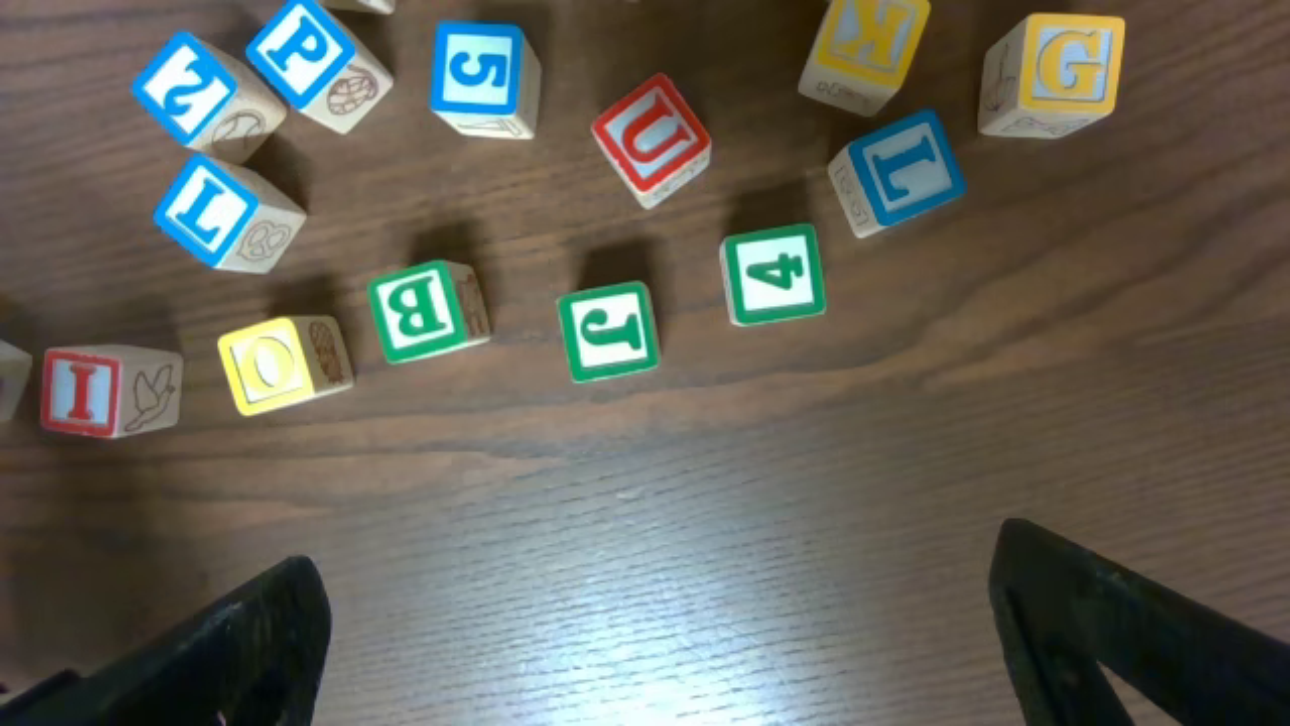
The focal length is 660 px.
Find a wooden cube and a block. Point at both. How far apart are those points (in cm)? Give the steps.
Wooden cube: pixel (113, 384), depth ≈ 23.4 cm
Block: pixel (652, 134), depth ≈ 21.6 cm
Difference across the image ≈ 21.1 cm
Depth difference = 23.4 - 21.6 = 1.8 cm
Total distance = √(difference across the image² + depth difference²) = √(21.1² + 1.8²) = 21.2 cm
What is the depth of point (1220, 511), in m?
0.240
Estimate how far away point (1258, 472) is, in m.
0.238
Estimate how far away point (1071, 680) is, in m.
0.081
